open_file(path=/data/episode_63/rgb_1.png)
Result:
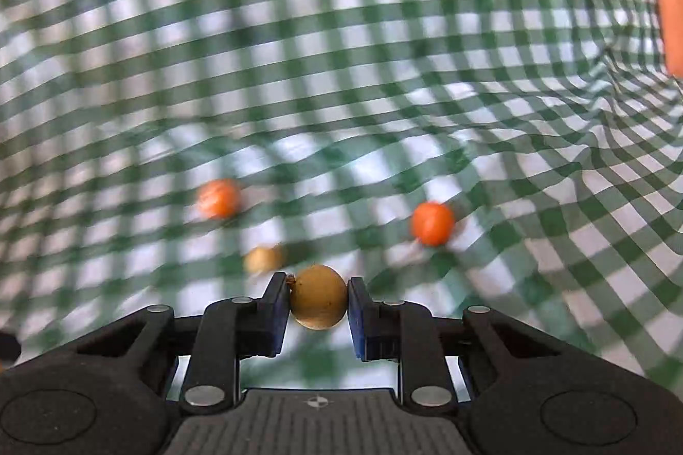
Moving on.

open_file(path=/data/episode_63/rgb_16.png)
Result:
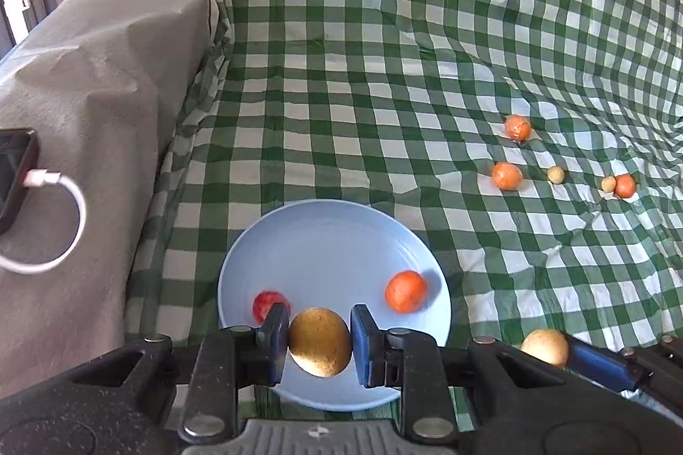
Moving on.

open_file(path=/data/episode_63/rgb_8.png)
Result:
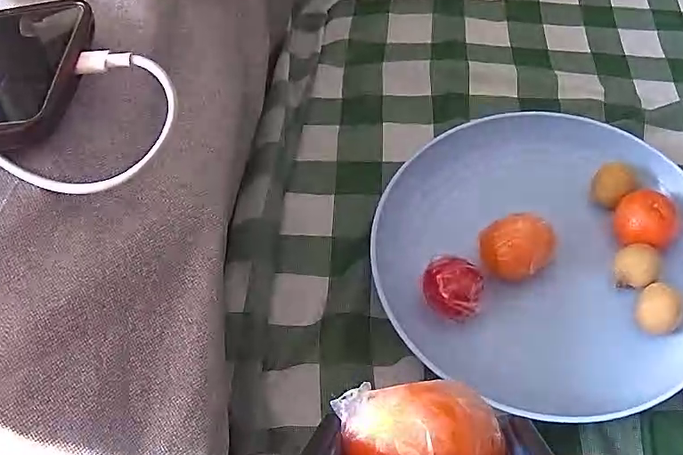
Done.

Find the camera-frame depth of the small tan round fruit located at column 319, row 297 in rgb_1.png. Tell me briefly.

Its depth is about 4.9 inches.

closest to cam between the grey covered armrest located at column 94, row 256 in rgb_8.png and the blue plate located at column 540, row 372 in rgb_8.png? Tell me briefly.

The grey covered armrest is nearer.

